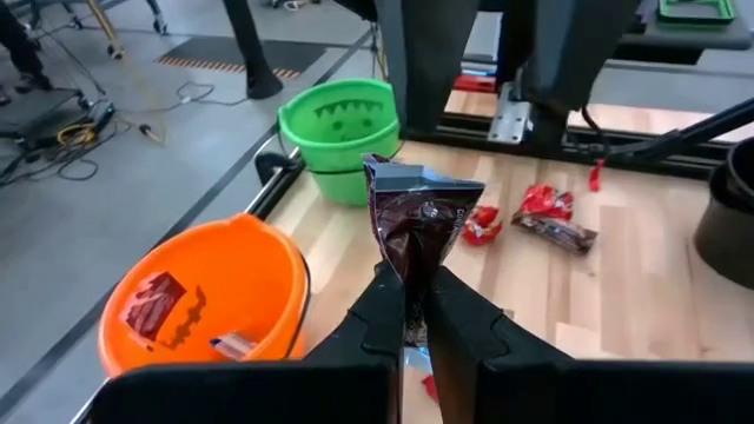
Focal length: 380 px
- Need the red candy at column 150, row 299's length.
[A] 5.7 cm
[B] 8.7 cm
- A
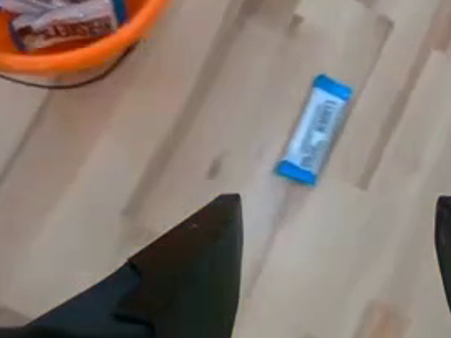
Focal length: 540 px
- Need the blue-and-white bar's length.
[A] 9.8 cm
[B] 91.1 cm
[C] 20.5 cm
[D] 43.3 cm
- A
